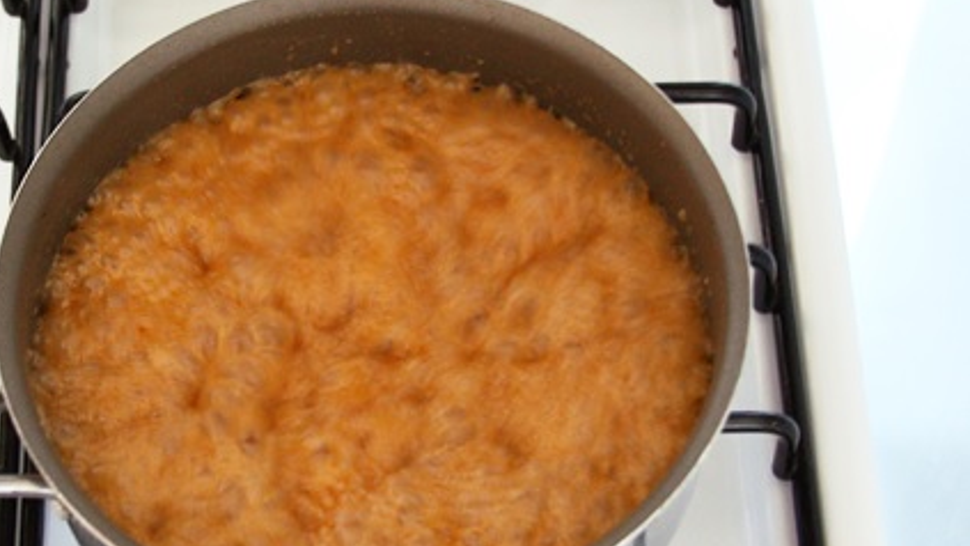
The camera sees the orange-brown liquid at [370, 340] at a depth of 78.2 cm.
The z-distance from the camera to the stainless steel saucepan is 78.2 cm.
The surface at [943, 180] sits 92.4 cm from the camera.
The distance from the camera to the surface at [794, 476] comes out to 80.6 cm.
